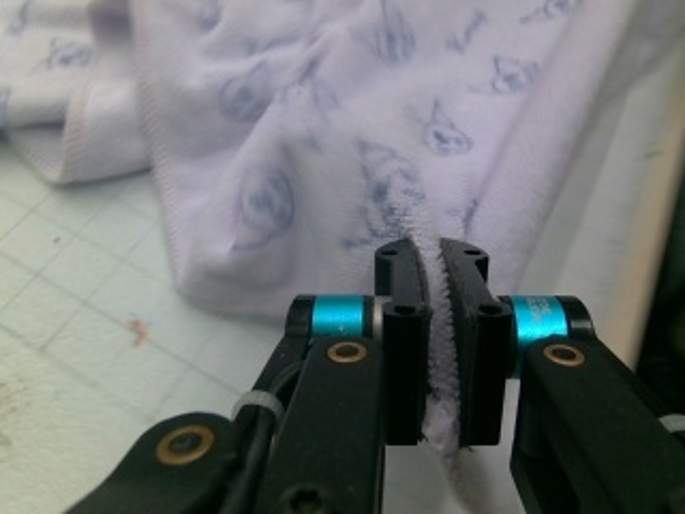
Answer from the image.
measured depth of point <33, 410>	0.156 metres.
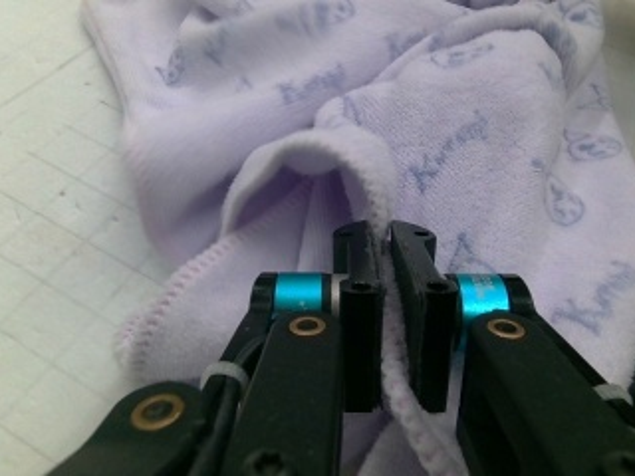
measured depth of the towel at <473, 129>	0.137 metres.
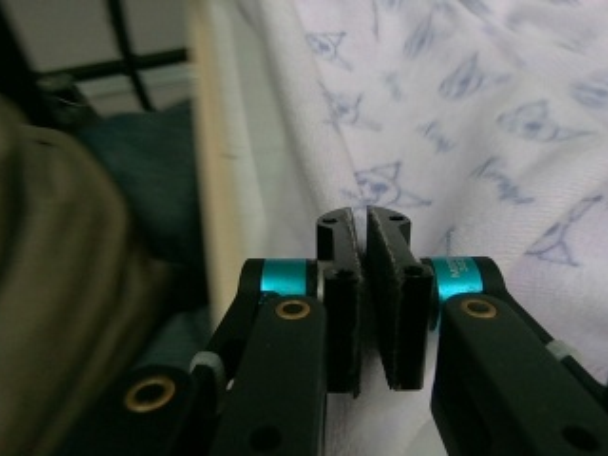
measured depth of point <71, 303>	0.237 metres.
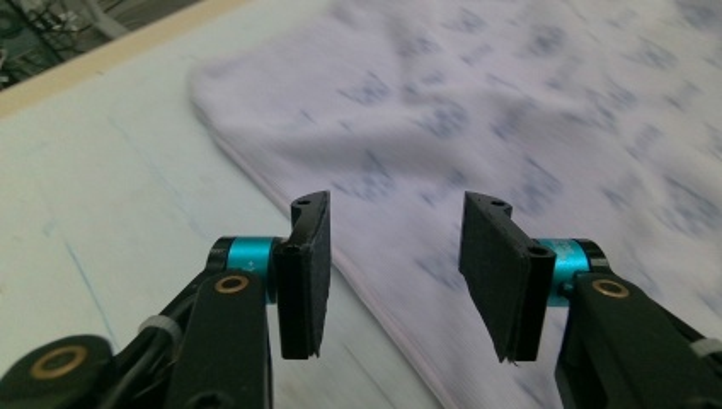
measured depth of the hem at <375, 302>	0.158 metres.
